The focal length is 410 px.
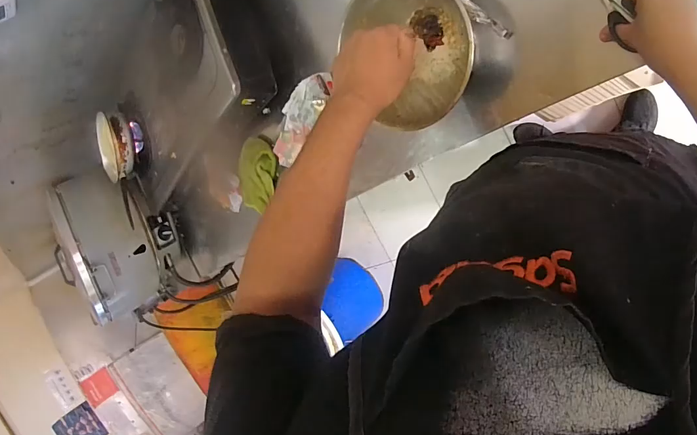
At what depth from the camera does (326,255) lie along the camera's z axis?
38.7 centimetres

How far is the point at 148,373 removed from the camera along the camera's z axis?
101.92 inches

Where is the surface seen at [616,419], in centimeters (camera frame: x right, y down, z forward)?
(11.7, 9.7, 14.0)

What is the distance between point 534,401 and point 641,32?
1.101 feet

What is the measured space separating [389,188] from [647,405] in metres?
1.542

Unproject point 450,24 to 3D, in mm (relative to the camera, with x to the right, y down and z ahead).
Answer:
(120, -248, 462)

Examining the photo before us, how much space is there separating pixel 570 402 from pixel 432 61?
1.483 feet

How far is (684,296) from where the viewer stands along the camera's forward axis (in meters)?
0.141

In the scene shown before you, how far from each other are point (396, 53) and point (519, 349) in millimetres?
327

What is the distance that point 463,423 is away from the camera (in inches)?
6.90

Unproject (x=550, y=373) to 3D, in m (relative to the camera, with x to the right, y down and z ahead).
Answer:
(0.100, 0.083, 0.179)

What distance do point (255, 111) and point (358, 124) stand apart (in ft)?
1.365

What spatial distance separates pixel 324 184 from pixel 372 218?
4.747ft

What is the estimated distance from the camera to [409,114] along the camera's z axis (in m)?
0.491

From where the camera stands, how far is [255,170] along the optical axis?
0.774 meters

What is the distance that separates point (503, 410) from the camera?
0.172 m

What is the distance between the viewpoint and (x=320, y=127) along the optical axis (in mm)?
403

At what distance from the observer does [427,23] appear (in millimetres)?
484
